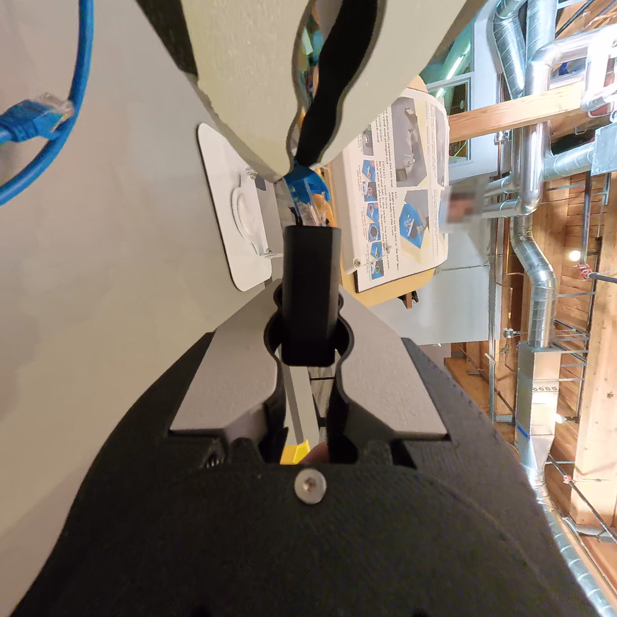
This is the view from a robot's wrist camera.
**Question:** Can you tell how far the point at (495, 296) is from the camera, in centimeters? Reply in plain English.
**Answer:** Looking through the camera, the point at (495, 296) is about 414.7 cm away.

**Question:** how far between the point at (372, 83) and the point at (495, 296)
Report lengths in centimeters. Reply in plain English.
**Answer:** The real-world distance between the point at (372, 83) and the point at (495, 296) is approximately 505.2 cm.

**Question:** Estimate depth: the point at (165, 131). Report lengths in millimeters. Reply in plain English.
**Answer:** The distance between the lens and the point at (165, 131) is 269 mm.

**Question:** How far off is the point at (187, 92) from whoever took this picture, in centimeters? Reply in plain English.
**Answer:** The point at (187, 92) sits 31.4 cm from the camera.

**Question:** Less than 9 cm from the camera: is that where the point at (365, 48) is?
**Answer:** yes

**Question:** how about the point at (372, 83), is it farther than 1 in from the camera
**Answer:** yes

